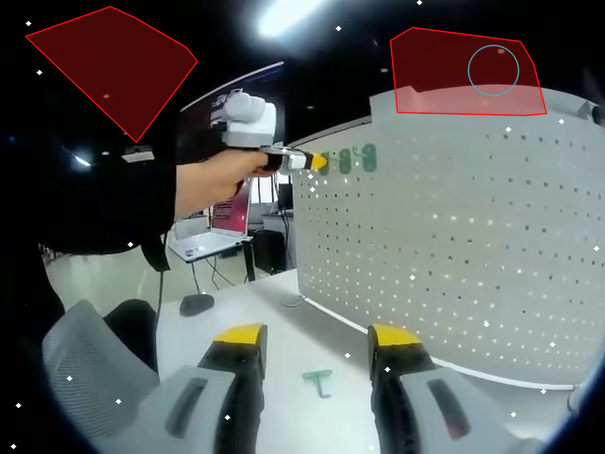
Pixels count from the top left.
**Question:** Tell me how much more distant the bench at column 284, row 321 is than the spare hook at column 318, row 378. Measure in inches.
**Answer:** roughly 6.4 inches

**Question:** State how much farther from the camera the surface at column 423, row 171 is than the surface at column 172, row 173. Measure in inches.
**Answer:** roughly 1.8 inches

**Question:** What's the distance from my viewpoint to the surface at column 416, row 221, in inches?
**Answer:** roughly 9.7 inches

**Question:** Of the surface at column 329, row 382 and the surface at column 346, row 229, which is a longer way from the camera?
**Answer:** the surface at column 346, row 229

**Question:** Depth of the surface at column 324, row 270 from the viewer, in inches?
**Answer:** roughly 16.2 inches

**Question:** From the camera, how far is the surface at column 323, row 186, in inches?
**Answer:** roughly 14.8 inches

